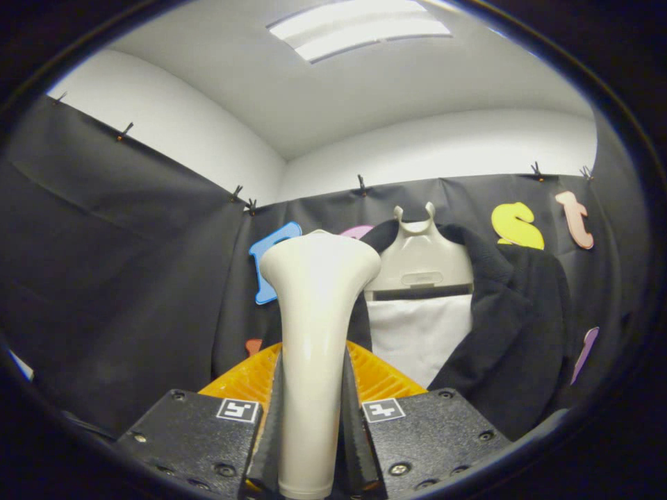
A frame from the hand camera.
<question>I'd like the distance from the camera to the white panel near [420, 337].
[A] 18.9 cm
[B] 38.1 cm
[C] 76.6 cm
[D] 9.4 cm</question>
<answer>A</answer>
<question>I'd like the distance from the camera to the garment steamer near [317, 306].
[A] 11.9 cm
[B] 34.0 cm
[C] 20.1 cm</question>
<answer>A</answer>
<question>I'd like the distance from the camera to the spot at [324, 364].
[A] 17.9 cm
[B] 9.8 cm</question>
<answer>B</answer>
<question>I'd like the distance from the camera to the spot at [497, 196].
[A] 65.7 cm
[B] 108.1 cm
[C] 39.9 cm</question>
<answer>A</answer>
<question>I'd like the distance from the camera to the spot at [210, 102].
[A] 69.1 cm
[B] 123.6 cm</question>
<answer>B</answer>
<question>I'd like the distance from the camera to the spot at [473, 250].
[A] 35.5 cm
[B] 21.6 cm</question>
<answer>B</answer>
